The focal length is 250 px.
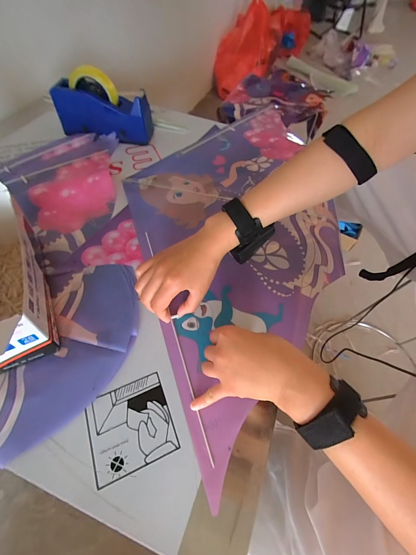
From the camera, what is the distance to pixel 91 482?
262 mm

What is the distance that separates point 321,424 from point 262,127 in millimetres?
721

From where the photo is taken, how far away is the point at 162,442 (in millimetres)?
286

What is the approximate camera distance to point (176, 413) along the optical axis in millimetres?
303

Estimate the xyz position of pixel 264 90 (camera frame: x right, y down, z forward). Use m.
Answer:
(0.216, -0.715, 0.943)

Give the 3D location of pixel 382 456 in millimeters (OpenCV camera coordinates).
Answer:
(131, 134, 185)

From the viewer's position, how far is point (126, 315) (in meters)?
0.357

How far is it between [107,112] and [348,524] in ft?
2.523

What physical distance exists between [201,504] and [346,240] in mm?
1051

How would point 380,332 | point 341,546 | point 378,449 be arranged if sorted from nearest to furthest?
point 378,449 < point 341,546 < point 380,332

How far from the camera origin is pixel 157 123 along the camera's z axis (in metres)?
0.658

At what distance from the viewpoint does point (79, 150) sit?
57.2 centimetres

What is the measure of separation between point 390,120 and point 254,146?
421mm

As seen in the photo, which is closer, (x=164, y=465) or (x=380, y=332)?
(x=164, y=465)

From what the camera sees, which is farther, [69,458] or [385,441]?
[69,458]

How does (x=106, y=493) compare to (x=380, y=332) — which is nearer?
(x=106, y=493)

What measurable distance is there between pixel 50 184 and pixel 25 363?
348 millimetres

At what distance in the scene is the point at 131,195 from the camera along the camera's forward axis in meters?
0.503

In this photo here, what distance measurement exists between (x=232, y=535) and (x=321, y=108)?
109.6 cm

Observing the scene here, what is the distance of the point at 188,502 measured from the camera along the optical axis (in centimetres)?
25.9

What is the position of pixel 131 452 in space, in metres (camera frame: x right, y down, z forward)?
(-0.086, 0.198, 0.280)

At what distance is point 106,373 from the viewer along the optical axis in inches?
12.48

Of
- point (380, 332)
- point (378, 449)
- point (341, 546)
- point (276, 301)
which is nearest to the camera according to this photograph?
point (378, 449)
